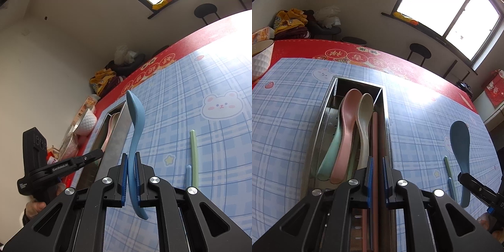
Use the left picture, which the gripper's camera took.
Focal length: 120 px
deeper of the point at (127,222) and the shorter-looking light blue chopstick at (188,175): The point at (127,222).
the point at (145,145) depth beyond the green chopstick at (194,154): 89 mm.
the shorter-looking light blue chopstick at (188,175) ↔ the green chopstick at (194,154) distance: 25 mm.
